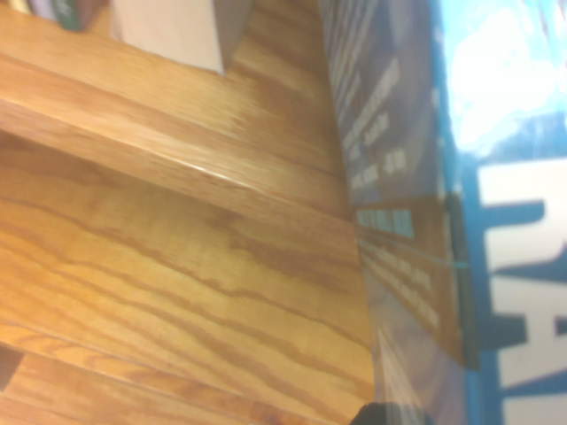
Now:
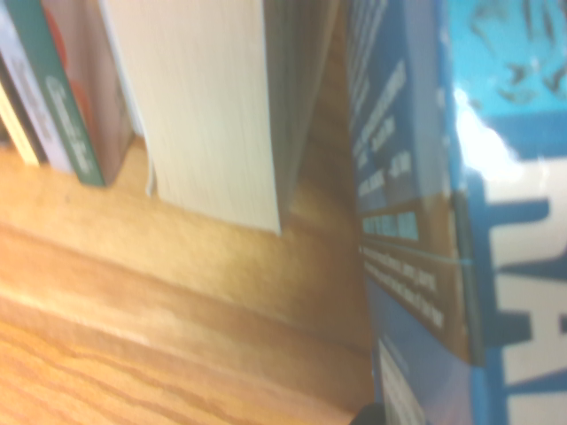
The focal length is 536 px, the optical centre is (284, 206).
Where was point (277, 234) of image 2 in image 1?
[221, 73]
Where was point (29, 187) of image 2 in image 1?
[19, 28]
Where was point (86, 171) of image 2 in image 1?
[63, 14]
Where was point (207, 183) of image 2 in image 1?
[161, 22]
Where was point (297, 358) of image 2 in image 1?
[234, 158]
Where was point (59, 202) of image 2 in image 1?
[43, 40]
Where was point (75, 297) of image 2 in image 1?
[56, 104]
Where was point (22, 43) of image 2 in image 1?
out of view
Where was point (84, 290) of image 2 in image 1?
[63, 100]
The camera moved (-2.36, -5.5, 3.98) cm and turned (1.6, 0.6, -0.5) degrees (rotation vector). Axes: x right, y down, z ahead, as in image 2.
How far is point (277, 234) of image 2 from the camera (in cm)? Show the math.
Match in image 1: (221, 73)
Lens distortion: small
With the camera's turn undone = (221, 73) rotated by (-1.6, -0.6, 0.5) degrees = (217, 88)
Shift in y = 88 - 234 = -146 px
Pixels from centre = 88 - 206 = -118 px
Depth = (focal length * move down - pixels from centre * move ahead) / shift = (536 * (-5.5) - (-118) * 3.98) / (-146) = (-2948 - (-469.64)) / (-146) = -2478.36 / (-146) = 17.0 cm
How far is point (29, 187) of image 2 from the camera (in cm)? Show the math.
Match in image 1: (19, 28)
Lens distortion: small
With the camera's turn undone = (19, 28) rotated by (-1.6, -0.6, 0.5) degrees = (16, 41)
Shift in y = 41 - 187 = -146 px
Pixels from centre = 41 - 206 = -165 px
Depth = (focal length * move down - pixels from centre * move ahead) / shift = (536 * (-5.5) - (-165) * 3.98) / (-146) = (-2948 - (-656.7)) / (-146) = -2291.3 / (-146) = 15.7 cm
